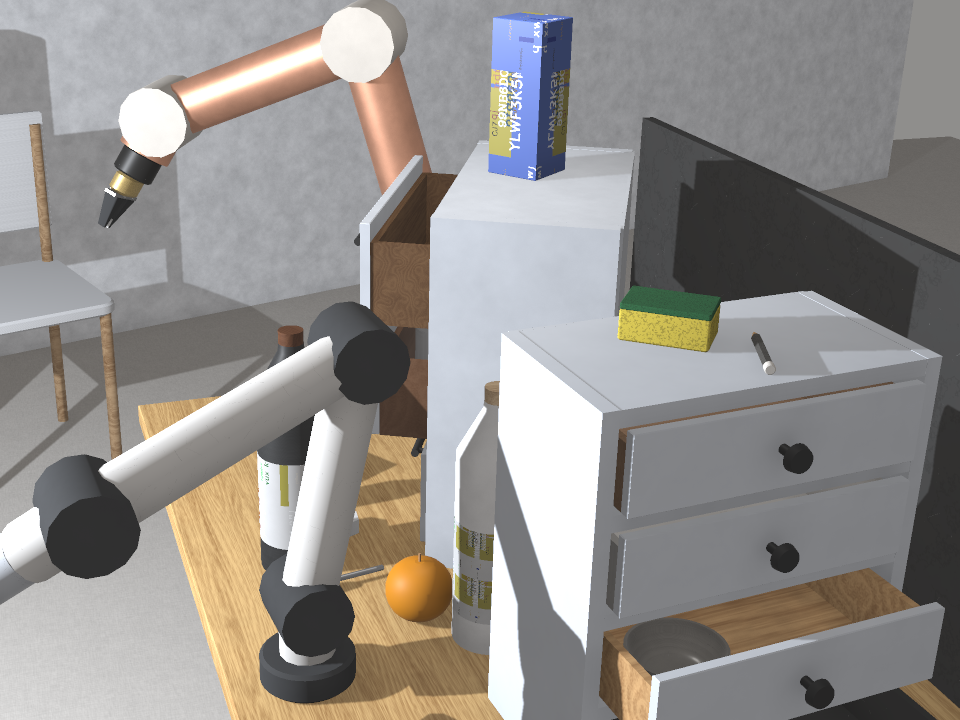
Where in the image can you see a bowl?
(673,644)

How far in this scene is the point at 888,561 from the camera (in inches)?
52.16

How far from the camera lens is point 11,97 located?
151.35 inches

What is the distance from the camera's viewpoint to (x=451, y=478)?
1.63 m

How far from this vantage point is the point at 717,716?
1.18 metres

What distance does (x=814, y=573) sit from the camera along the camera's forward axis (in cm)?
128.6

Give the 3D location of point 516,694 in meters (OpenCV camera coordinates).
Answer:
(0.037, 0.341, 1.359)

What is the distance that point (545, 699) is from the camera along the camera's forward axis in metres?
1.29

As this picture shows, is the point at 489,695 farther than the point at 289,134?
No

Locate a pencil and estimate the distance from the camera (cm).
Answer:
[763, 354], 121.8 cm

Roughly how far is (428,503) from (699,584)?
1.671 ft

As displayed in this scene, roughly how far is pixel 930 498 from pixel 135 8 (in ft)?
10.10

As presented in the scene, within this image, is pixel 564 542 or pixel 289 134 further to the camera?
pixel 289 134

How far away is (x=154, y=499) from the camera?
3.892 feet

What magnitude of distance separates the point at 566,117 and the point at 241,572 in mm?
704

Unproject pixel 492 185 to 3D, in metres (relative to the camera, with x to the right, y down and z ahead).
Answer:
(0.015, -0.216, 1.650)

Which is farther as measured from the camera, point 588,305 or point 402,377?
point 588,305

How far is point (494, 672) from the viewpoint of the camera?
1.41 m

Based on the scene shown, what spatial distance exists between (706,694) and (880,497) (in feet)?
0.87
